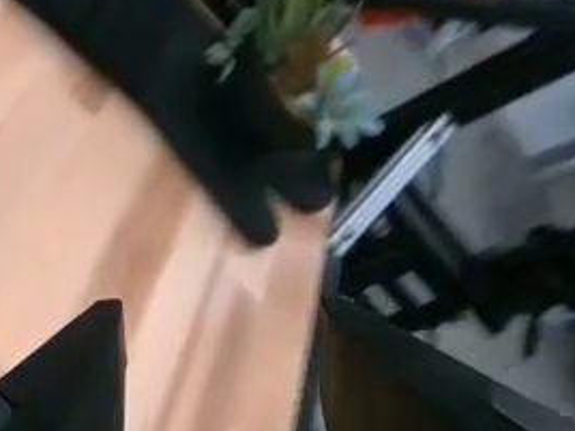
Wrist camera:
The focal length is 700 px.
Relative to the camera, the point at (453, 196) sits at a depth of 137.3 inches.
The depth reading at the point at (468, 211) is 140.1 inches.
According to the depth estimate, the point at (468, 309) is 31.0 inches from the camera.
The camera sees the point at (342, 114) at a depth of 19.5 inches.
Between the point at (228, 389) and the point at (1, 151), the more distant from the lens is the point at (228, 389).
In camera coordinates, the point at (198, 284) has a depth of 17.8 inches.
